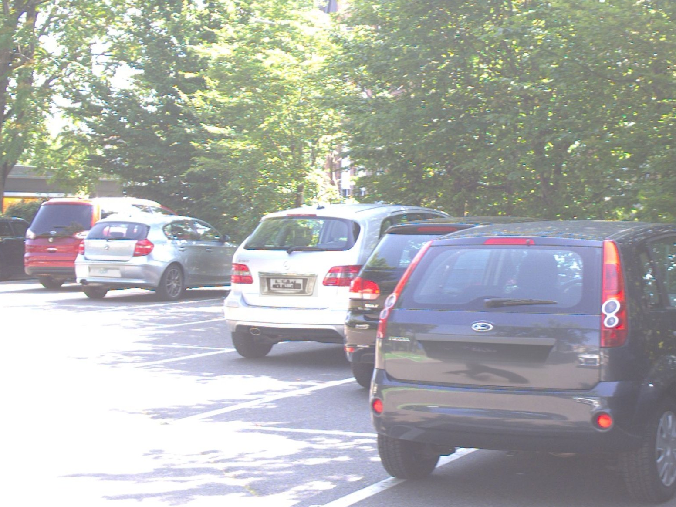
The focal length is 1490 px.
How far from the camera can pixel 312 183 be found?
25.3m

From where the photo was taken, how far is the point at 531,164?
55.0 ft

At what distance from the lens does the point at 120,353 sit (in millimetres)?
16282

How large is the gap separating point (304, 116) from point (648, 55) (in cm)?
1272

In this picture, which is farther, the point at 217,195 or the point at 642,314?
the point at 217,195

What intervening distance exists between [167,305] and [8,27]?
15071mm

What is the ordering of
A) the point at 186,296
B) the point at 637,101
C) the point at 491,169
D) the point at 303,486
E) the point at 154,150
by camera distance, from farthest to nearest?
the point at 154,150
the point at 186,296
the point at 491,169
the point at 637,101
the point at 303,486

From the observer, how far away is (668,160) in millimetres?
14058

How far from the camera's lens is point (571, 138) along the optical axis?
16314 mm

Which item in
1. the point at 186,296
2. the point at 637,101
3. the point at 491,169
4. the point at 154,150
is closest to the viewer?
the point at 637,101

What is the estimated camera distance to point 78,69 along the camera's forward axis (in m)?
38.7

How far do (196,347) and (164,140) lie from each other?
739 inches

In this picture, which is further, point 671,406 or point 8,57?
point 8,57

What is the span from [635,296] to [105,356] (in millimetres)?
9244

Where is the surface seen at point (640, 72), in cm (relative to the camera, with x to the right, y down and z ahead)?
(323, -191, 1586)

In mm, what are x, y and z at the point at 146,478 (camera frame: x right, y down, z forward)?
(-1136, 1319, 8855)

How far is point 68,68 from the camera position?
38.3m

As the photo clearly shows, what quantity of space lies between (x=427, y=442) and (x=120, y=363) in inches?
309

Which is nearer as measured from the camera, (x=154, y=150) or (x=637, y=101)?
(x=637, y=101)

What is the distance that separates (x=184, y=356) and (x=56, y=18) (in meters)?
21.9

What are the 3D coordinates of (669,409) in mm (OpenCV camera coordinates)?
(1662, 778, 7470)

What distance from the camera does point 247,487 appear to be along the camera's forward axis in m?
8.63

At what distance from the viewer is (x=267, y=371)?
14465 mm
